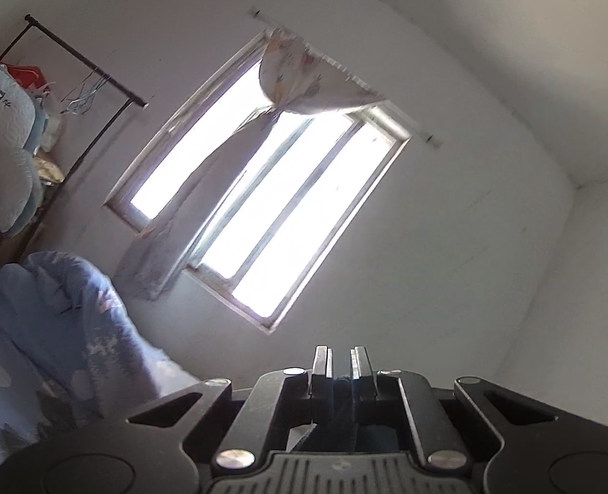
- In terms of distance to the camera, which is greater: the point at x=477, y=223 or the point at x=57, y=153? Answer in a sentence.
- Between the point at x=57, y=153 and the point at x=477, y=223, the one that lies farther from the camera is the point at x=477, y=223.
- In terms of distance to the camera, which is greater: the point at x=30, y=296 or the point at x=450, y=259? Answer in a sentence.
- Between the point at x=450, y=259 and the point at x=30, y=296, the one that lies farther from the camera is the point at x=450, y=259.
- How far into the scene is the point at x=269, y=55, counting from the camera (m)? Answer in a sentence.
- The point at x=269, y=55 appears at a camera distance of 1.56 m.
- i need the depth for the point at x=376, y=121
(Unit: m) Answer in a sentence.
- In this image, the depth of the point at x=376, y=121 is roughly 1.75 m.
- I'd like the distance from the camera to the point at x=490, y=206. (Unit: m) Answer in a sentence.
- The depth of the point at x=490, y=206 is 1.73 m.
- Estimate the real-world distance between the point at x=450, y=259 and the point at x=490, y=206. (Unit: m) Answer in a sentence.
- A string stretched from the point at x=450, y=259 to the point at x=490, y=206 would measure 0.40 m.
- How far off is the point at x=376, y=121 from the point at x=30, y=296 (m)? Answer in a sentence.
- distance from the point at x=30, y=296 to the point at x=376, y=121 is roughly 1.69 m
